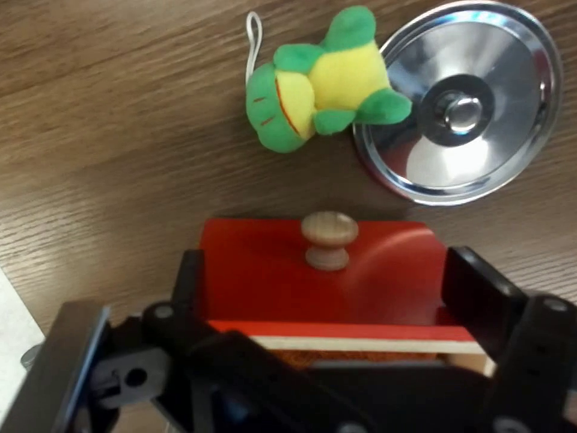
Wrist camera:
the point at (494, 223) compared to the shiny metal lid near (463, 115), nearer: the shiny metal lid near (463, 115)
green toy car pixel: no green toy car in this image
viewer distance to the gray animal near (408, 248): not in view
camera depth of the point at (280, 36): 20 centimeters
